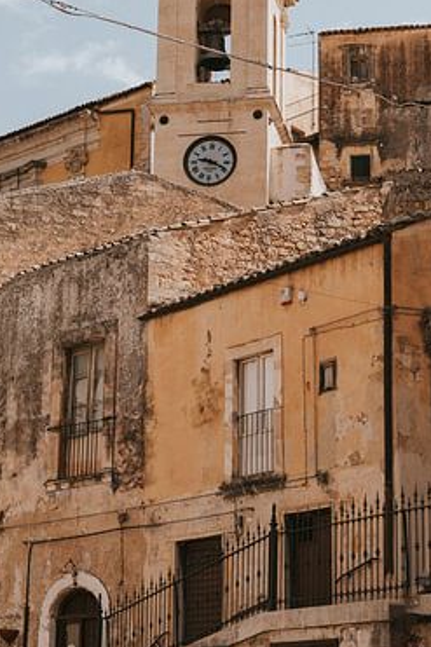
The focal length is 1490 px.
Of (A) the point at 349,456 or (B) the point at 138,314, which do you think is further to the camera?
(B) the point at 138,314

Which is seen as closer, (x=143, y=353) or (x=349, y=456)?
(x=349, y=456)

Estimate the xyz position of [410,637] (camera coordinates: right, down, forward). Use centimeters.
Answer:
(190, 305, 1454)

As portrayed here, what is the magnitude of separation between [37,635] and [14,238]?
9121 mm

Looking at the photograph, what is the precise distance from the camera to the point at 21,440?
79.6 ft

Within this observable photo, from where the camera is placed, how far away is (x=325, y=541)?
18637 mm

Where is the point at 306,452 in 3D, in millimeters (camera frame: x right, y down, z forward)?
(1159, 1649, 19066)

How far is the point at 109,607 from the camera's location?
70.8 ft

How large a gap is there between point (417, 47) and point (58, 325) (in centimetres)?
2571

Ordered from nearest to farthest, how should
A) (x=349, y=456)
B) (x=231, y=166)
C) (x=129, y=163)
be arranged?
(x=349, y=456), (x=231, y=166), (x=129, y=163)

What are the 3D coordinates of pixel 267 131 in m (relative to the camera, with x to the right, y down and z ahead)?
(1.32, -4.84, 37.45)

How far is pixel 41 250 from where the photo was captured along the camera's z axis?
29334 mm

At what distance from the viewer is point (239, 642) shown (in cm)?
1666

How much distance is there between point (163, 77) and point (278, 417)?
20.3m

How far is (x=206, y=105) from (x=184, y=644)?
21.8 meters

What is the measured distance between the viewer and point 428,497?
1718 cm

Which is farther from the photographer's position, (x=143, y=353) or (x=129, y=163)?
(x=129, y=163)

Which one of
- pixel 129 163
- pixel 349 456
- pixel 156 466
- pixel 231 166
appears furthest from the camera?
pixel 129 163

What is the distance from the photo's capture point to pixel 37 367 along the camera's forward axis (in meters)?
24.2

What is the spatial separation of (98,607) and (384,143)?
27.0 metres

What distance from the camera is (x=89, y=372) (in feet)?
77.1

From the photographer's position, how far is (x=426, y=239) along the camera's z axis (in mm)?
18791

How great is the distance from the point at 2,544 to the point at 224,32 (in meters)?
18.8
